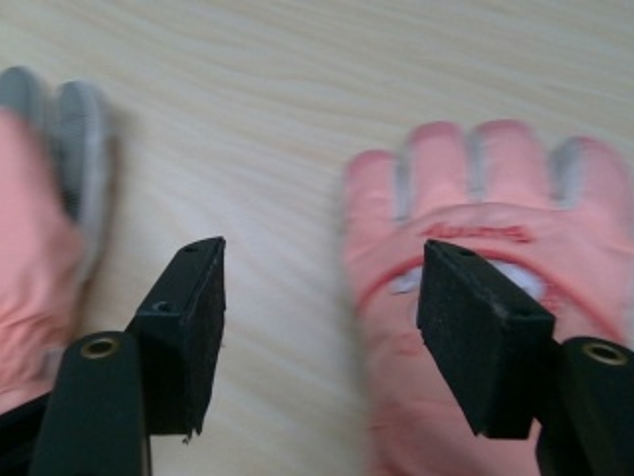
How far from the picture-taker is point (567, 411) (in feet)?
0.23

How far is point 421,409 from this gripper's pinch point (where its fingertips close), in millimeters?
51

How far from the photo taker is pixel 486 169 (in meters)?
0.17

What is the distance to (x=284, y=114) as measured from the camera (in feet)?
0.79

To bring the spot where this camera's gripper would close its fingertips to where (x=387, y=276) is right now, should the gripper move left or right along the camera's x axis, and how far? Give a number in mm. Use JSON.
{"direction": "right", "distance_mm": 26}

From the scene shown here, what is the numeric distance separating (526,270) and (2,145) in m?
0.20

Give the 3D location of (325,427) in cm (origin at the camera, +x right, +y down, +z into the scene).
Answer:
(0.3, 7.1, 16.2)

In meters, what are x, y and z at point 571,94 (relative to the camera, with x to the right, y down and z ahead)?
(0.139, -0.079, 0.247)

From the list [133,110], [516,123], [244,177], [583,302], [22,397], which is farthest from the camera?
[133,110]

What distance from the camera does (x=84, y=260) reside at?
172 mm

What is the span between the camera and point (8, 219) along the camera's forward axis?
149mm

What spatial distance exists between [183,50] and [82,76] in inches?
2.51

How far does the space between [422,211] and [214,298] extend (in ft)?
0.35

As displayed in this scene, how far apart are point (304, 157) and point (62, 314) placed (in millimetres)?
134

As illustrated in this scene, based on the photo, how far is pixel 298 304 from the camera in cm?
18.6

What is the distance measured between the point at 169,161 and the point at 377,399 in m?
0.16

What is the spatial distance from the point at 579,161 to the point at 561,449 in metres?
0.14

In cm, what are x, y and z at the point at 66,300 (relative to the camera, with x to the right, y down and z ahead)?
(-9.4, 2.3, 15.3)

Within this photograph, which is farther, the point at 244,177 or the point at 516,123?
the point at 244,177

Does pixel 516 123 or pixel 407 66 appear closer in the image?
pixel 516 123

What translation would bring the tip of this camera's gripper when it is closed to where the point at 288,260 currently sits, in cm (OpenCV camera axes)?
(-1.3, 0.4, 8.3)

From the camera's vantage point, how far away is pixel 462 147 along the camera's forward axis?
185mm

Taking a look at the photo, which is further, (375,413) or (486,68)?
(486,68)

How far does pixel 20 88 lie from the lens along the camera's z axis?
199mm

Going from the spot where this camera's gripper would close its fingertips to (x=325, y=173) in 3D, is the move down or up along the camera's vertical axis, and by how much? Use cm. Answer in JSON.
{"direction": "up", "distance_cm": 3.9}

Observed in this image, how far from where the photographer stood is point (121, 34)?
0.890ft

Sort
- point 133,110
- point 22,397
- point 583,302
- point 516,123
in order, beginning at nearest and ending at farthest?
point 22,397, point 583,302, point 516,123, point 133,110
